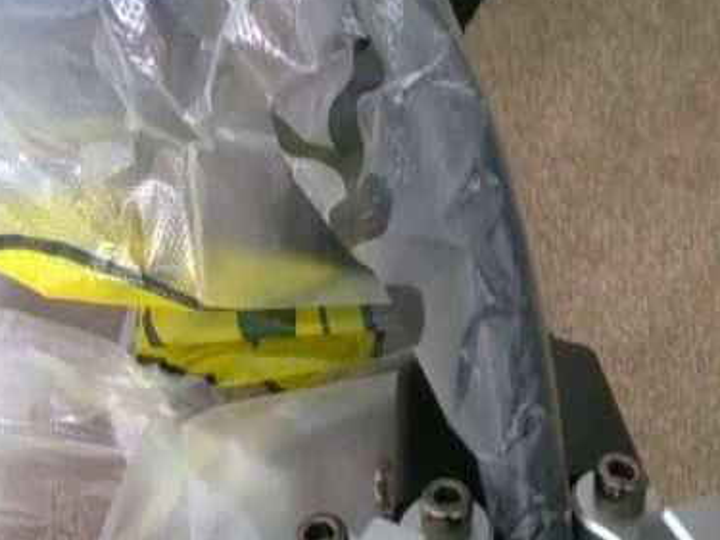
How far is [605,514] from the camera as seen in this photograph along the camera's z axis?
0.285ft

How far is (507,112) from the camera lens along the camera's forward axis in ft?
1.553

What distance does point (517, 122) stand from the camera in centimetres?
46.8

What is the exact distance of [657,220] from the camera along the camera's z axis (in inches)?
15.68

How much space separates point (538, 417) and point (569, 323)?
14.15 inches

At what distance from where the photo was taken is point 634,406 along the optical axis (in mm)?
392

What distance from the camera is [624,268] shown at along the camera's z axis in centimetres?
40.8

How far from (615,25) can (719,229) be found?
131 millimetres

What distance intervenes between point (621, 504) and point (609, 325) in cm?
34.6

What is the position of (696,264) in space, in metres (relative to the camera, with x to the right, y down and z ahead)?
(0.213, -0.003, 0.380)

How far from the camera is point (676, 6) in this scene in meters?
0.408

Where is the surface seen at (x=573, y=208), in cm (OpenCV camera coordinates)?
(15.1, -3.3, 43.5)

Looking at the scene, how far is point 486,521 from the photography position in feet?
0.297

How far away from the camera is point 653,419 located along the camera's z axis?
15.09 inches

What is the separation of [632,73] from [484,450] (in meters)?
0.388

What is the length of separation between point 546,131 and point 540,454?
394 mm

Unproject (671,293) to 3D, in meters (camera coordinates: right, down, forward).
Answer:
(0.201, 0.011, 0.387)
